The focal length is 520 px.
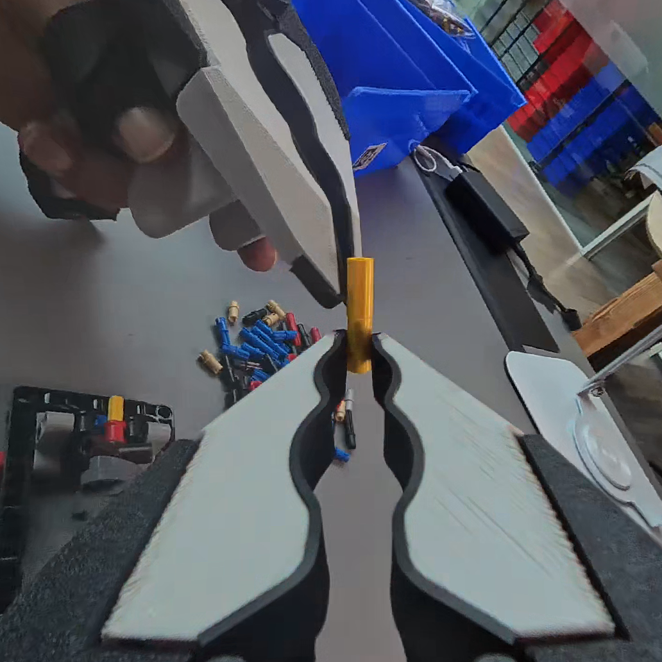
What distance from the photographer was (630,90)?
431.6 cm

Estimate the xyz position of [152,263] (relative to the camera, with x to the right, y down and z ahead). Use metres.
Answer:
(-0.089, -0.031, 0.276)

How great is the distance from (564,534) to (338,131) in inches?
6.01

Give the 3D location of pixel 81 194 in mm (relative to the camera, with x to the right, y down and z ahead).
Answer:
(-91, -48, 206)

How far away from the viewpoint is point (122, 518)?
3.07 inches

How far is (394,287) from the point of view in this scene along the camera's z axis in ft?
1.357

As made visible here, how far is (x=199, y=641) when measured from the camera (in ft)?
0.196

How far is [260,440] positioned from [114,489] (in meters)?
0.115

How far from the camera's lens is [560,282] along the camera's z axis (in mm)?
3195

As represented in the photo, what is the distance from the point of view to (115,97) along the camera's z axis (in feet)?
0.533

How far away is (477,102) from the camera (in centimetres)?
70.1

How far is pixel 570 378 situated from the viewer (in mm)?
515

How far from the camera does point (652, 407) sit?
2912mm

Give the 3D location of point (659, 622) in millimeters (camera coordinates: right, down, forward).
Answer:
(41, 37, 58)
